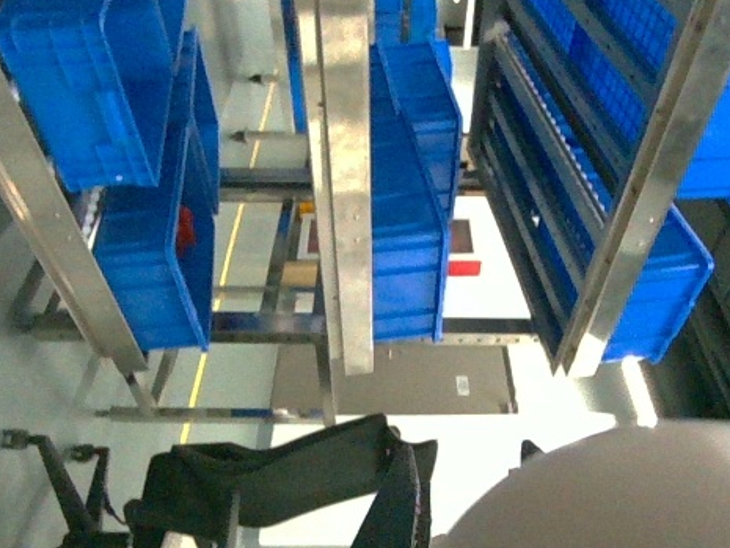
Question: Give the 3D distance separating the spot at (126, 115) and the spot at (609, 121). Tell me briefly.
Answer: The distance separating the spot at (126, 115) and the spot at (609, 121) is roughly 3.0 feet.

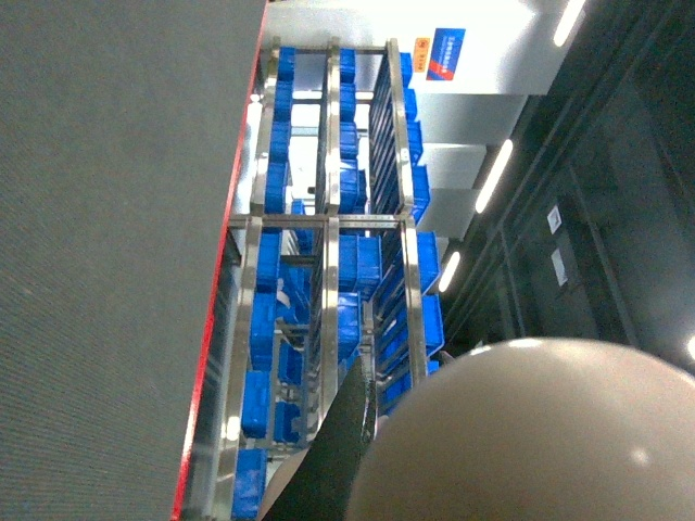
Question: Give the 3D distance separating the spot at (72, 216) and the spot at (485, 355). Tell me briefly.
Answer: The distance separating the spot at (72, 216) and the spot at (485, 355) is roughly 0.9 feet.

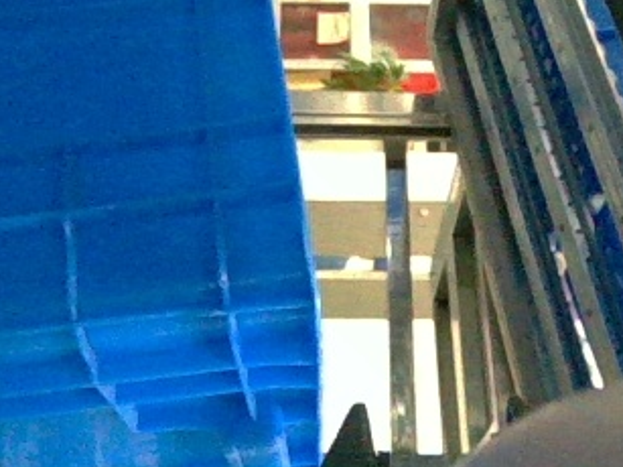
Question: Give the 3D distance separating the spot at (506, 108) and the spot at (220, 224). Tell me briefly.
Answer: The distance separating the spot at (506, 108) and the spot at (220, 224) is roughly 3.0 feet.

